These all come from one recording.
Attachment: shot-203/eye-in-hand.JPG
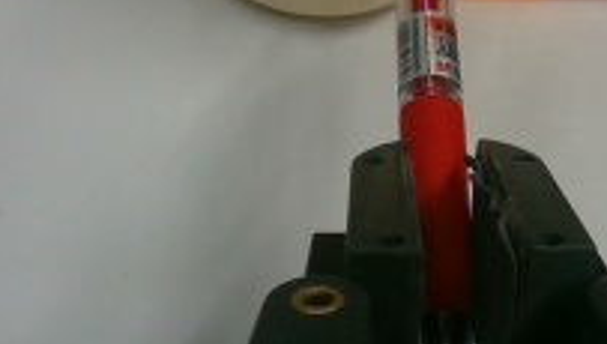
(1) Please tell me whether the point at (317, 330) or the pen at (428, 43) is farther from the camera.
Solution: The pen at (428, 43)
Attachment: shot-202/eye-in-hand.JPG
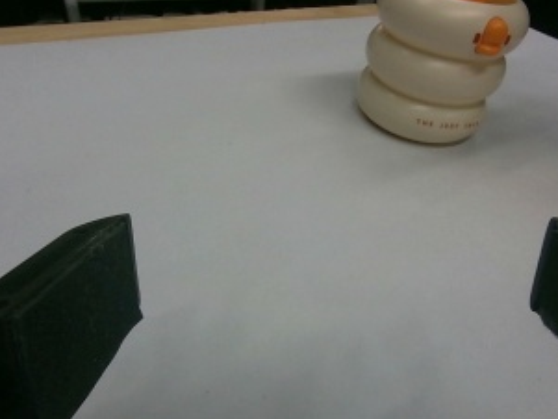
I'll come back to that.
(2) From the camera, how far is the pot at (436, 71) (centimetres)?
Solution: ~26.2 cm
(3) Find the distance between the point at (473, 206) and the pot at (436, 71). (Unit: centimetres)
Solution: ~9.2 cm
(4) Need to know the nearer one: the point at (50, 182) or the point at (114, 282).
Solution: The point at (114, 282)
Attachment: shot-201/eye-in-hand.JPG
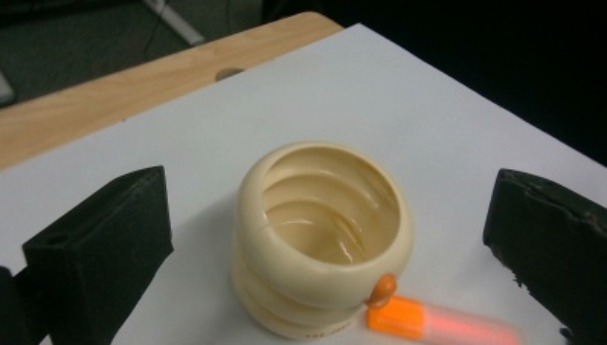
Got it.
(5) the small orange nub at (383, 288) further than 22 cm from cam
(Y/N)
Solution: N
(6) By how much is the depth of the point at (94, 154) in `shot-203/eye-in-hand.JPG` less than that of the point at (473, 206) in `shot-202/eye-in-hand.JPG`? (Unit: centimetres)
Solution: 3.7 cm
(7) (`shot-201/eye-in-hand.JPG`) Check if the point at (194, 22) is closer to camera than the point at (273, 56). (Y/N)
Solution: N
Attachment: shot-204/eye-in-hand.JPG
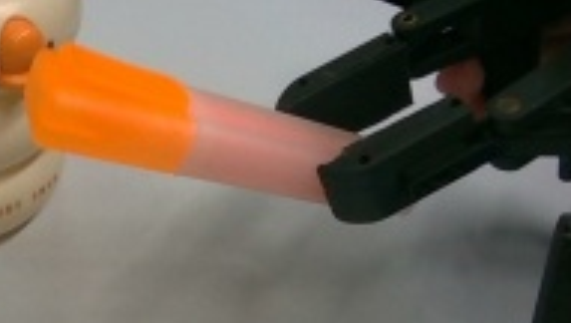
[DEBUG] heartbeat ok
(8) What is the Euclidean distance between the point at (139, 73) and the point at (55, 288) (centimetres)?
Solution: ~11.3 cm
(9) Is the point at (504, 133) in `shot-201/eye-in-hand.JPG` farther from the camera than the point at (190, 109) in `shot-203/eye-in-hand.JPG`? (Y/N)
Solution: Y
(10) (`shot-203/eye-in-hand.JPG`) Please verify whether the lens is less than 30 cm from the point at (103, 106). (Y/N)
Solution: Y
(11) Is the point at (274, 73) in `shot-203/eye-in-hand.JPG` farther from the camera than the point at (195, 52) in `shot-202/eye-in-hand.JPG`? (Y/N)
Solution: N
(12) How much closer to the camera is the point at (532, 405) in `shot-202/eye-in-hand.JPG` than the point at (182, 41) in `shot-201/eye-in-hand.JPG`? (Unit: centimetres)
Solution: 130.6 cm
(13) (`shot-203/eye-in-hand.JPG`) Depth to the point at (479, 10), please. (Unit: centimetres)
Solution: ~25.5 cm
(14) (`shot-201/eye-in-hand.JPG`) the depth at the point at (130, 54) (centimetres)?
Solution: ~134.4 cm
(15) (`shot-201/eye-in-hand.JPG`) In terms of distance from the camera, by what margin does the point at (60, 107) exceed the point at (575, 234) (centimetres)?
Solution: ~26.9 cm
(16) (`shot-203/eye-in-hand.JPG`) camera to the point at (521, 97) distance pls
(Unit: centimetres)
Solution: ~23.1 cm
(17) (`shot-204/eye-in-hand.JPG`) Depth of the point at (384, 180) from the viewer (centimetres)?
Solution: ~17.3 cm
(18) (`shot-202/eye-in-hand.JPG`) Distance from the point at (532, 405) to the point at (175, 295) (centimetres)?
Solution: ~15.9 cm
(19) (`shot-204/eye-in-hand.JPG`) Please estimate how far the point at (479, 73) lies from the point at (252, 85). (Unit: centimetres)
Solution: ~19.5 cm
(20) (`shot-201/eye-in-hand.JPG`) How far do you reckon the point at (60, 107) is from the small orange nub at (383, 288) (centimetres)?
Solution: ~36.1 cm
